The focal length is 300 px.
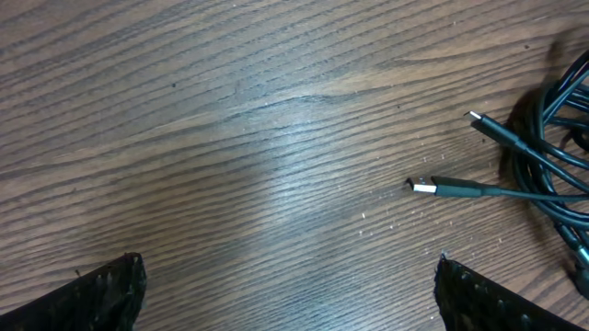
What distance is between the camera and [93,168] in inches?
6.13

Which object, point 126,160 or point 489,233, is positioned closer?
point 126,160

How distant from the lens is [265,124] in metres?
0.172

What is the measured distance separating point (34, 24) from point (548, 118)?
30.0 cm

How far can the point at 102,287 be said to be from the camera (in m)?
0.074

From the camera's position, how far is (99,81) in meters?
0.157

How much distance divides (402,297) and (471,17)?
0.615 feet

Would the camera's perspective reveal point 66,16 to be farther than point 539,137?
No

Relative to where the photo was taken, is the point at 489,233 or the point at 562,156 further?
the point at 489,233

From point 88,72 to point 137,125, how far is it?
0.121 feet

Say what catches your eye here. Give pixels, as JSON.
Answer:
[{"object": "cables", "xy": [540, 140]}]

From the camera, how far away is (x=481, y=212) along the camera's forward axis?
19.6 cm

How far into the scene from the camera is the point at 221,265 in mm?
166

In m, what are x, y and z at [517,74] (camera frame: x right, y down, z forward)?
(0.152, -0.062, 0.202)

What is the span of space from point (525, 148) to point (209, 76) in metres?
0.180

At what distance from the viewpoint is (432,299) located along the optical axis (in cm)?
18.9

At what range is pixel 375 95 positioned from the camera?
184mm

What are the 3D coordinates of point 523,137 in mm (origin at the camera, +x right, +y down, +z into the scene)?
(139, -17, 181)
